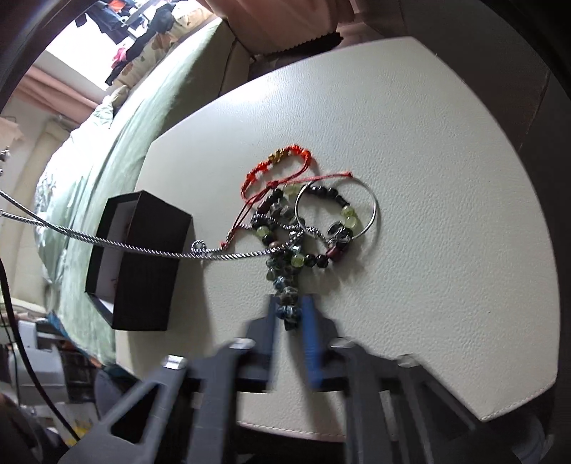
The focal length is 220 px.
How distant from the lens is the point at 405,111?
12.7cm

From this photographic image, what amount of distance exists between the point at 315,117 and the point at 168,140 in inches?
9.56

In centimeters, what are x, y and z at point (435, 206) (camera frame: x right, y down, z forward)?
(8.5, -2.2, 10.6)

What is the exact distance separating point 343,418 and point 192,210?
0.676 ft

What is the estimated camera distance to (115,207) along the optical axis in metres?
0.191

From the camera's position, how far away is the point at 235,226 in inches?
6.46

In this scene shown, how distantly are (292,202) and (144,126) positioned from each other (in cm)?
49.4

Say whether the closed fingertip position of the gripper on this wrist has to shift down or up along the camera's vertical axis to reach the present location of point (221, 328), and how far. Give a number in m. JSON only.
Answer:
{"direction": "down", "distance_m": 0.023}

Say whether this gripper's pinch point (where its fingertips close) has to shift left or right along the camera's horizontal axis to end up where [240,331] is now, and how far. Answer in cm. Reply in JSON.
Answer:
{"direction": "left", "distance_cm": 3.4}

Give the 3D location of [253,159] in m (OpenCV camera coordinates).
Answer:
(-0.030, -0.075, 0.178)

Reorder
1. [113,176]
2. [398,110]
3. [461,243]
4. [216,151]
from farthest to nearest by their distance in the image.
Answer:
[113,176], [216,151], [398,110], [461,243]

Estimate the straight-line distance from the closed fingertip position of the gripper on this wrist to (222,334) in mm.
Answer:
57

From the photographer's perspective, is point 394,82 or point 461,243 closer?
point 461,243

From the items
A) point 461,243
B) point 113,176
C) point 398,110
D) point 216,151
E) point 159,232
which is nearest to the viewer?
point 461,243

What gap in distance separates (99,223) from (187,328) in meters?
0.160

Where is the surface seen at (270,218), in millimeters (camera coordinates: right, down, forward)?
(-12, -18, 145)

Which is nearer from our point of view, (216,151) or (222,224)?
(222,224)

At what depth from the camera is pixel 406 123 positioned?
0.411 feet

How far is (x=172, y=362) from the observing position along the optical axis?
0.063 meters

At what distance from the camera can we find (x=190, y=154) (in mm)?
228

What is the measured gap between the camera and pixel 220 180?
18.8cm

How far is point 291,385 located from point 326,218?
0.105 m

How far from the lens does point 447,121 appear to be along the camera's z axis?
0.110 m

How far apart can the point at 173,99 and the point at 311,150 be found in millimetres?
480

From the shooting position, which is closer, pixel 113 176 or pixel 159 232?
pixel 159 232

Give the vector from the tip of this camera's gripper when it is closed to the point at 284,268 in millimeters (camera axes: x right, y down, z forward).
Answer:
(-3, -23, 1)

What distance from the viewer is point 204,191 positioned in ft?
0.638
